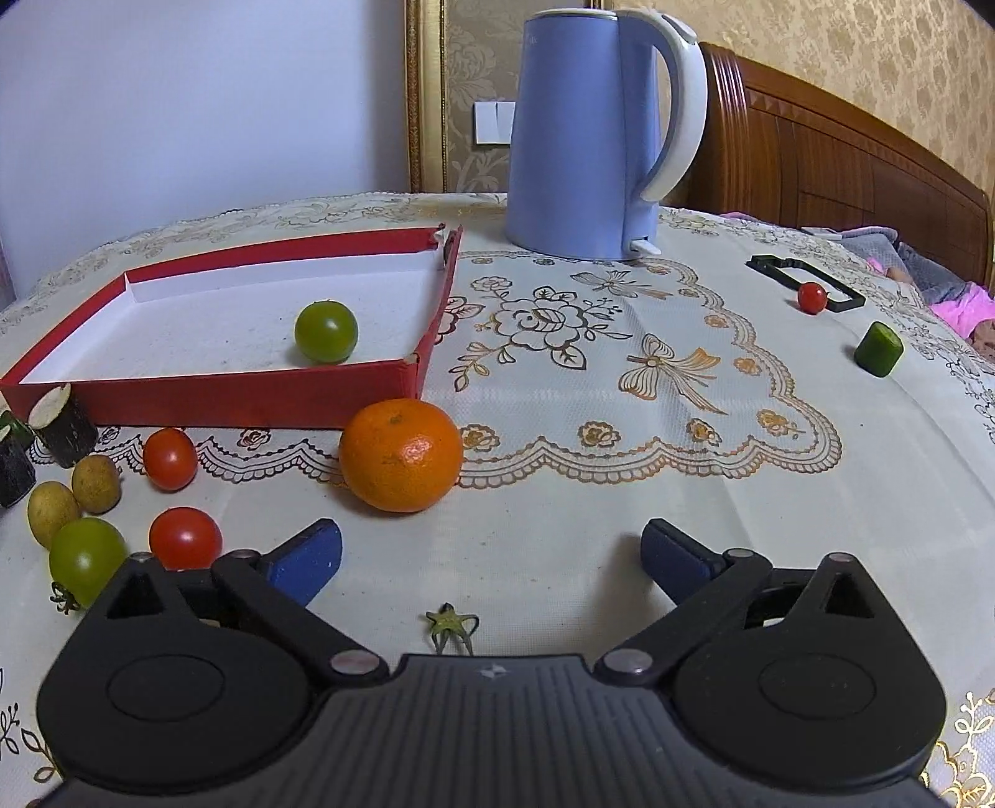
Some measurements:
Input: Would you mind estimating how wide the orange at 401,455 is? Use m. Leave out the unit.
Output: 0.044
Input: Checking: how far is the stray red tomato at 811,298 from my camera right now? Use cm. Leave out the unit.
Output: 31.1
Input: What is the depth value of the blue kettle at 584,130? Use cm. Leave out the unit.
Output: 32.1
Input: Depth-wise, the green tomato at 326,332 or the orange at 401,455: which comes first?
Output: orange
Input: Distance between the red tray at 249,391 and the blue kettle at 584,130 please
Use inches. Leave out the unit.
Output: 12.4
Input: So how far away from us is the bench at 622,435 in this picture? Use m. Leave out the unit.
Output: 0.199
